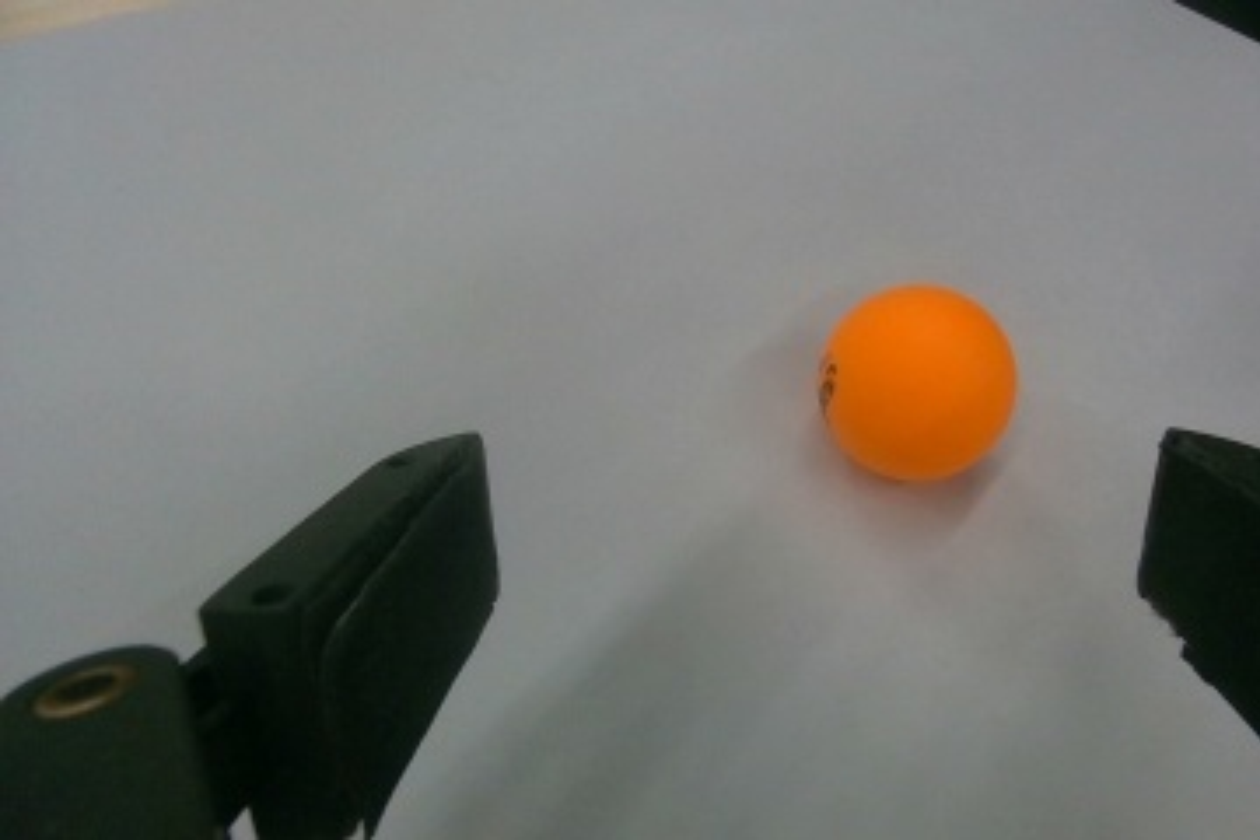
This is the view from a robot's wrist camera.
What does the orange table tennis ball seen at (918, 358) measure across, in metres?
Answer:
0.038 m
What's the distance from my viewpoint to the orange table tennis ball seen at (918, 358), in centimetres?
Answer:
14.1 cm
